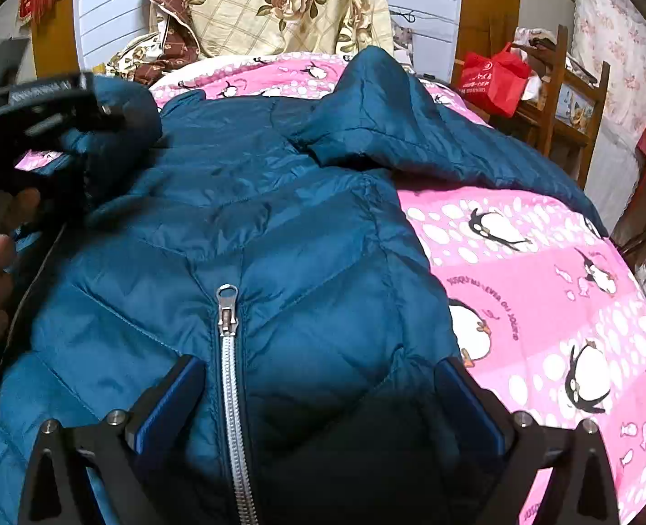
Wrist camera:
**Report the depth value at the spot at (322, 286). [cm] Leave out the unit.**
12.8

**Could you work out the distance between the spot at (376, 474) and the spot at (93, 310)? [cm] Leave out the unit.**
15.3

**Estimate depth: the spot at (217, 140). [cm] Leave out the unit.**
26.9

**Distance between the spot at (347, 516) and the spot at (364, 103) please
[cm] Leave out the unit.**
25.9

